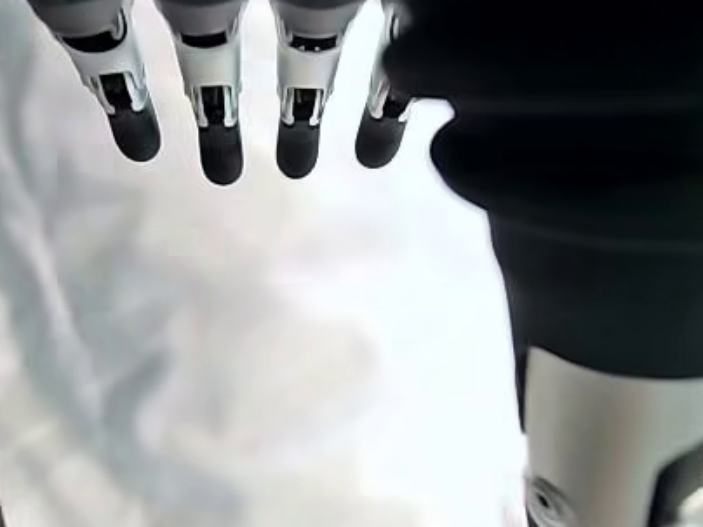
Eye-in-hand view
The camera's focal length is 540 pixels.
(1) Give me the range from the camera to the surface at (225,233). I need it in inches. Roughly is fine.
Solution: 9 inches
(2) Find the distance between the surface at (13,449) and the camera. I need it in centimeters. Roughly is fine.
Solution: 20 centimeters
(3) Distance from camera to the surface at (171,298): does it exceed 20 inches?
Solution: No
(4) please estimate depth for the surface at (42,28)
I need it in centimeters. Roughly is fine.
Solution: 21 centimeters
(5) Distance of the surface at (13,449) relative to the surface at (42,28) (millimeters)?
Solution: 166 millimeters
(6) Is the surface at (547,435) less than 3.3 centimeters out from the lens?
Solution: No
